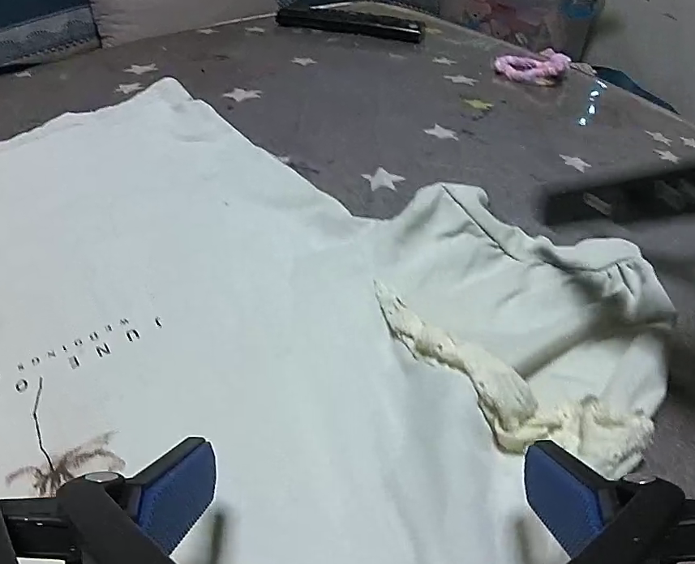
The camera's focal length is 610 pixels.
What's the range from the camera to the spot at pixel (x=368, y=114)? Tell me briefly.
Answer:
423mm from the camera.
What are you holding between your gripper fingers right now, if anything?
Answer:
Nothing
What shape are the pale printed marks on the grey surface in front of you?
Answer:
The pale printed marks are star-shaped.
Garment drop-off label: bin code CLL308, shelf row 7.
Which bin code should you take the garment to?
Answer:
You should take the garment to bin CLL308.
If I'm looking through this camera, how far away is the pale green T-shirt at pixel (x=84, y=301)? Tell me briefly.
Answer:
Approximately 251mm.
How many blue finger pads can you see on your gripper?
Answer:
Two blue pads
